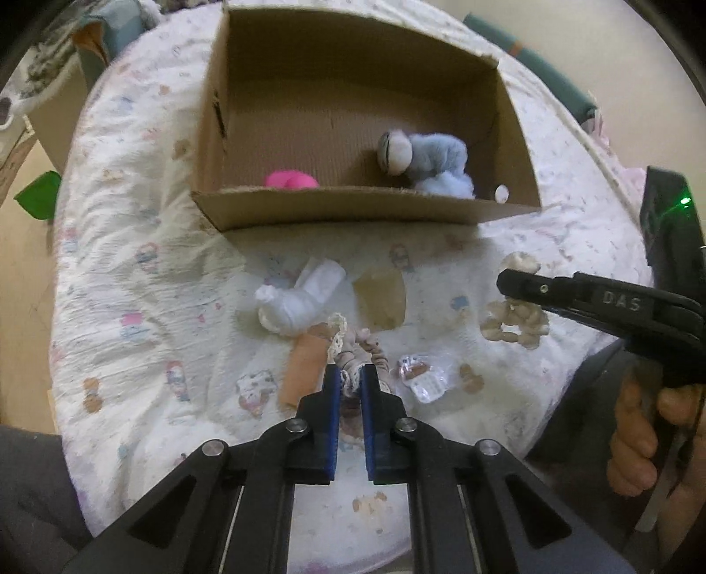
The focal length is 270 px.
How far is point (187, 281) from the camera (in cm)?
17.1
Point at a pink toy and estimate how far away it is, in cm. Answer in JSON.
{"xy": [289, 180], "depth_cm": 19.5}
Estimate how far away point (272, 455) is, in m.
0.065
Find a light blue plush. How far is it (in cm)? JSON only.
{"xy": [435, 161], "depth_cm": 21.1}
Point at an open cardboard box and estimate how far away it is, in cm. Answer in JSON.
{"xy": [366, 210], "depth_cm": 19.4}
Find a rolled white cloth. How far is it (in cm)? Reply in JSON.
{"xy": [296, 303], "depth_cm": 17.3}
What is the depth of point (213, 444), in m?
0.066
